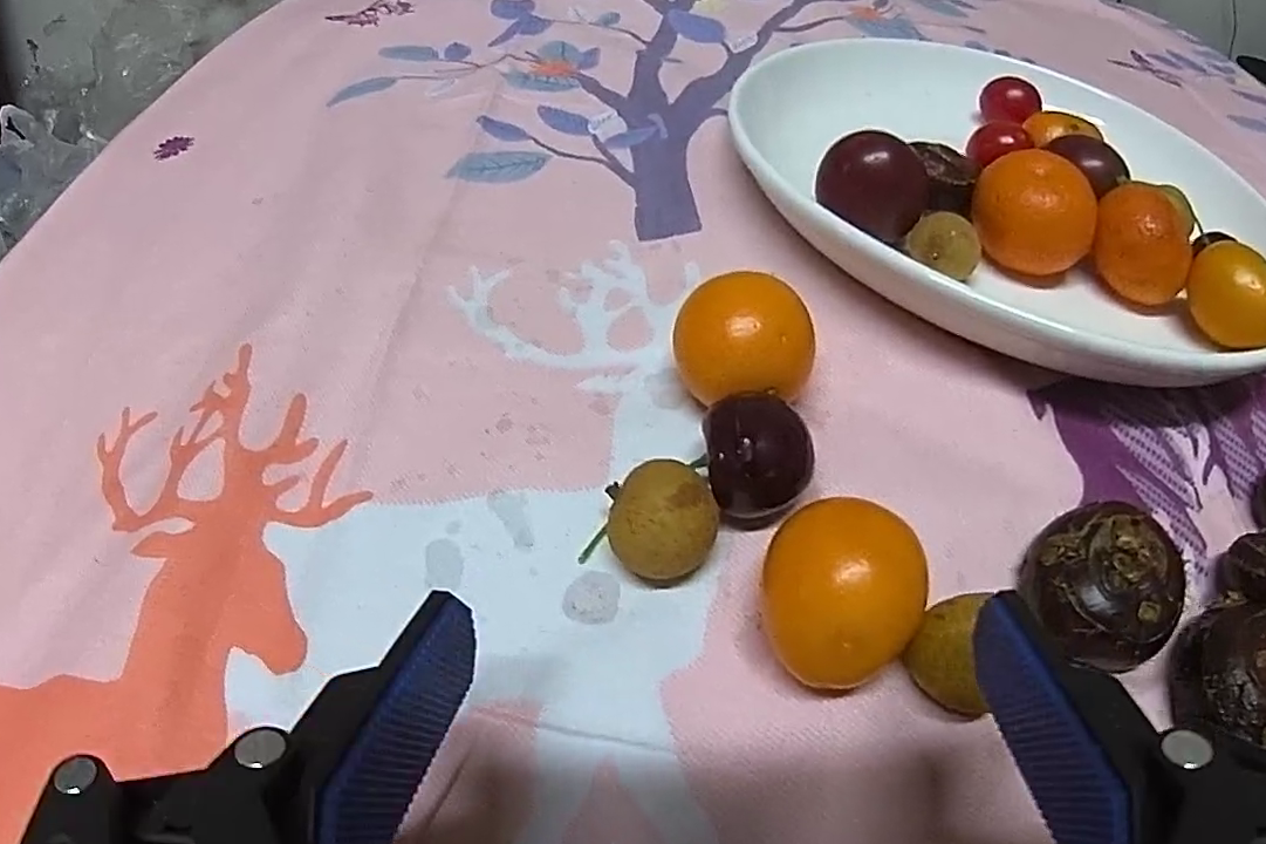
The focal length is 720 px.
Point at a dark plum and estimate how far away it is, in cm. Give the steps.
Position in the image: (759, 457)
Endpoints: (706, 468), (813, 450)
Span in the image = √((813 - 706)² + (468 - 450)²) = 109 px
Actual span ≈ 2.5 cm
Distance from the camera = focal length × actual span / span in the image = 720 × 2.5 / 109 = 16.5 cm
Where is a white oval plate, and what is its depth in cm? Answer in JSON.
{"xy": [792, 135], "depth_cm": 28.6}
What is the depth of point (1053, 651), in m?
0.092
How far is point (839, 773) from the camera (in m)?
0.131
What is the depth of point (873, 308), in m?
0.222
